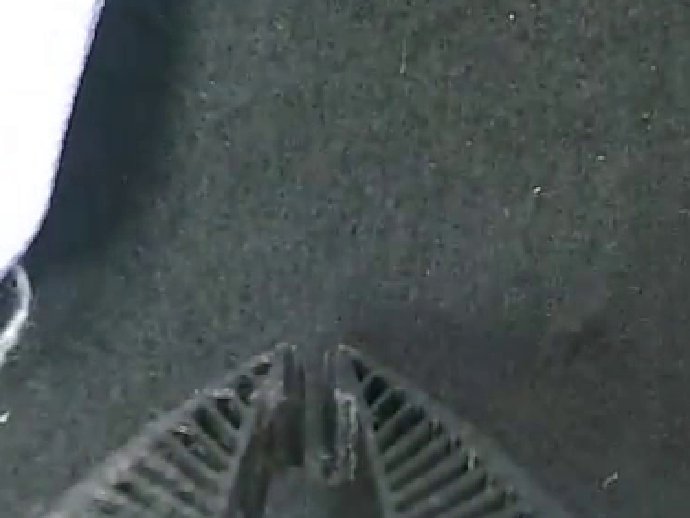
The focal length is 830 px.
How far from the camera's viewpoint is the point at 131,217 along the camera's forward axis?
0.150 meters

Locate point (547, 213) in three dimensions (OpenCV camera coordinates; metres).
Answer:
(0.037, -0.008, 0.150)

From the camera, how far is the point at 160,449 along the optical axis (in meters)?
0.108

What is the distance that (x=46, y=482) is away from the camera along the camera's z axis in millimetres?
144

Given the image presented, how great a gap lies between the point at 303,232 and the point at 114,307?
0.036 meters

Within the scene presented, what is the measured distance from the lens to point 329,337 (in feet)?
0.484

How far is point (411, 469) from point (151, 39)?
94 millimetres

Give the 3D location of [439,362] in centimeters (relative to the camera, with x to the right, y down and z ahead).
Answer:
(1.7, 1.9, 14.7)

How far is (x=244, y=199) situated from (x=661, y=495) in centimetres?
9.1

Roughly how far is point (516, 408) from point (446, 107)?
0.057 meters

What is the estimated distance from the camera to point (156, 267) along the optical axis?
14.9cm

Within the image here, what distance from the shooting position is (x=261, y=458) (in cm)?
11.6

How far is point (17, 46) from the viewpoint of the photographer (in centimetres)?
14.8

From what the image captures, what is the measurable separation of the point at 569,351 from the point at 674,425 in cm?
2.3

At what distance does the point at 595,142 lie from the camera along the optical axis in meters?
0.152

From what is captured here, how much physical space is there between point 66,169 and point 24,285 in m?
0.022

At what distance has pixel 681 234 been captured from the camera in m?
0.150

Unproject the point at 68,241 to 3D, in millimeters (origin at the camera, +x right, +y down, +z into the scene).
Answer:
(-49, -3, 150)
